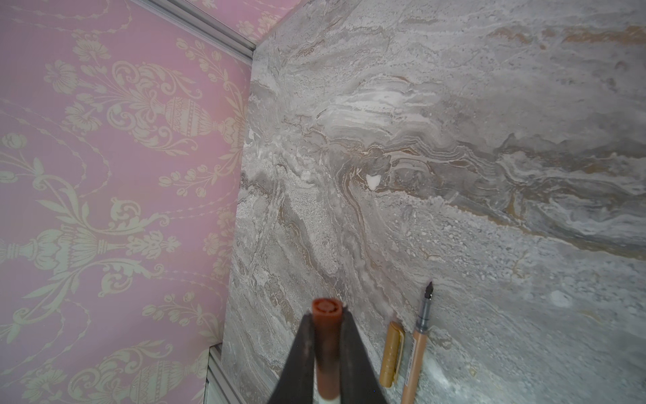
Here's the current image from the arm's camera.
<question>Of the spot at x=413, y=215 and the spot at x=172, y=246, which is a longer way from the camera?
A) the spot at x=413, y=215 B) the spot at x=172, y=246</question>
<answer>B</answer>
<question>For this image, is the spot at x=250, y=135 less than 27 centimetres away from the camera?
A) No B) Yes</question>
<answer>A</answer>
<question>Who's farther from the camera here, the spot at x=316, y=17 or the spot at x=207, y=100?
A) the spot at x=207, y=100 B) the spot at x=316, y=17</question>
<answer>A</answer>
<question>How far apart are the spot at x=172, y=246 and the spot at x=316, y=17 in real space, point to point?
A) 10 centimetres B) 53 centimetres C) 18 centimetres D) 31 centimetres</question>
<answer>B</answer>
<question>What is the distance between the camera and the spot at x=576, y=335?
A) 27 centimetres B) 15 centimetres C) 49 centimetres</question>
<answer>B</answer>
<question>Quick one: depth of the spot at x=372, y=97?
A) 14 centimetres B) 29 centimetres C) 60 centimetres D) 125 centimetres</question>
<answer>B</answer>
<question>How far is the spot at x=207, y=100 located from the spot at x=372, y=97?
A) 98 centimetres B) 45 centimetres</question>
<answer>B</answer>
